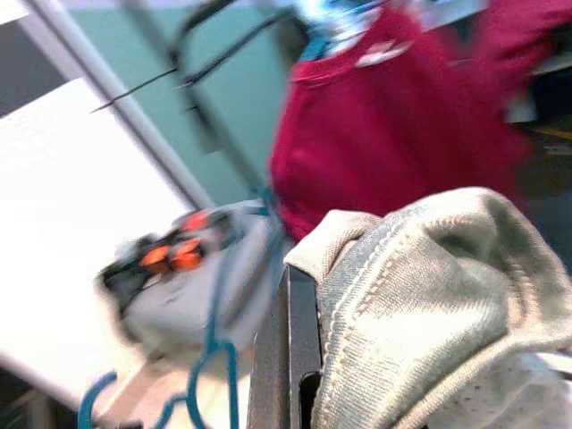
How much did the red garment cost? The photo can't show what the red garment cost.
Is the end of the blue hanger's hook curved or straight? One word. Curved
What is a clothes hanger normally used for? Hanging up clothes
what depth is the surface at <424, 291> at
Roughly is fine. Approx. 69 mm.
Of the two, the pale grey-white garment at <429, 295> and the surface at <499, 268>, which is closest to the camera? The pale grey-white garment at <429, 295>.
